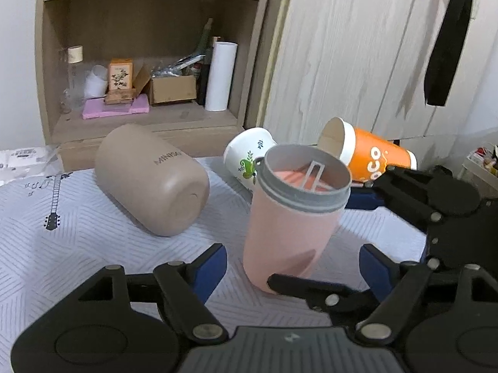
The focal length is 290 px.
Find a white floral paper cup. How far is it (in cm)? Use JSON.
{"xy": [245, 161], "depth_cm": 29.5}
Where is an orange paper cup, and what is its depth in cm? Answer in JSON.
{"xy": [367, 156], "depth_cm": 35.8}
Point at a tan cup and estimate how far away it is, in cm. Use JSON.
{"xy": [152, 184], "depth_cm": 20.9}
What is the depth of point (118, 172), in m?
0.22
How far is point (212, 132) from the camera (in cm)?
64.1
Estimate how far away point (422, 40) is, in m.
0.74
